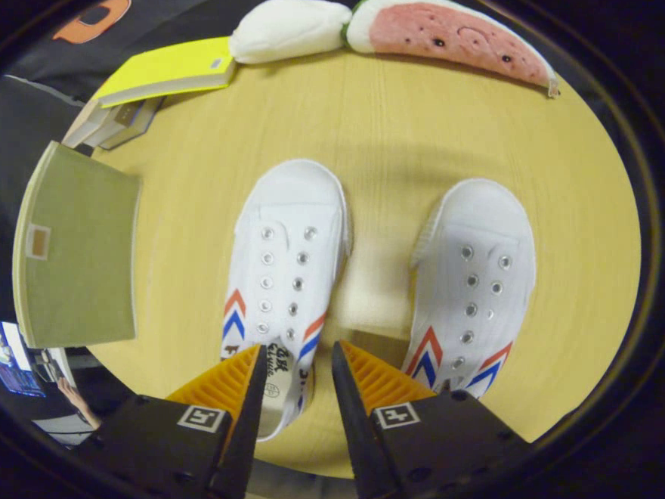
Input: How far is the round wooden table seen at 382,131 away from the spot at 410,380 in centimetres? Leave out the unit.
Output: 22.0
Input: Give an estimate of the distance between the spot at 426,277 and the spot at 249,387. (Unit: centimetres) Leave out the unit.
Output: 12.3
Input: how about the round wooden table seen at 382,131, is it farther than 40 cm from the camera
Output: No
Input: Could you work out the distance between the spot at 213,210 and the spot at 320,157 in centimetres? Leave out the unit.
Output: 12.2
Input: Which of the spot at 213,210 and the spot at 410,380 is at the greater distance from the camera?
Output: spot at 213,210
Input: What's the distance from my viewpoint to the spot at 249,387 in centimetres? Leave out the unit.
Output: 8.9
